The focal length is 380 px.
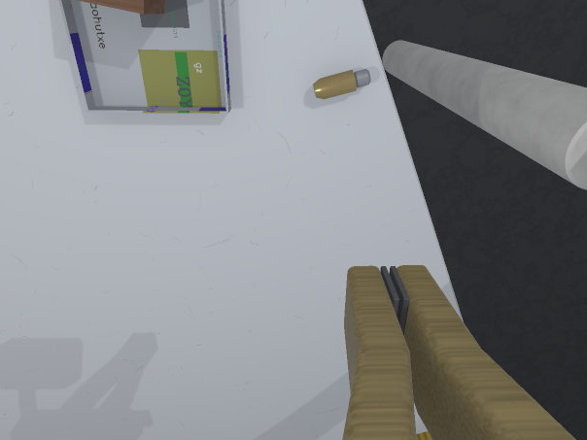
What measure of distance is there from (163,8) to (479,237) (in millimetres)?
1319

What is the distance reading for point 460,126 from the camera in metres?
1.16

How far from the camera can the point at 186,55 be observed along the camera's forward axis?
33.3 cm

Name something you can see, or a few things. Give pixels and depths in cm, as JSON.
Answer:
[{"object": "plug", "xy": [341, 84], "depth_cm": 33.3}]

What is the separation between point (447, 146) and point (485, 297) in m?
0.68

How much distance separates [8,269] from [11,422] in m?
0.30

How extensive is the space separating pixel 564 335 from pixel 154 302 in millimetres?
1780

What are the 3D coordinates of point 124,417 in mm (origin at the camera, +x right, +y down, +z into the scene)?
(-259, 303, 581)

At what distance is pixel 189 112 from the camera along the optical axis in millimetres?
342

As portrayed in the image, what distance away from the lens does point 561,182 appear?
1.26m

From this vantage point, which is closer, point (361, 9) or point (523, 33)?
point (361, 9)

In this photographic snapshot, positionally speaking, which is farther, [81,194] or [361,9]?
[81,194]

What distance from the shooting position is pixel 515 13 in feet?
3.32

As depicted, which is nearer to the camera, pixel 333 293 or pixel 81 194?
pixel 81 194

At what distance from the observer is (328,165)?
0.39m

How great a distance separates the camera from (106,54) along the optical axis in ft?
1.09

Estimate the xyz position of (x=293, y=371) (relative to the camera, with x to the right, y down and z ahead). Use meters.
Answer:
(-0.001, 0.216, 0.539)

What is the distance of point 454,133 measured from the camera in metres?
1.17
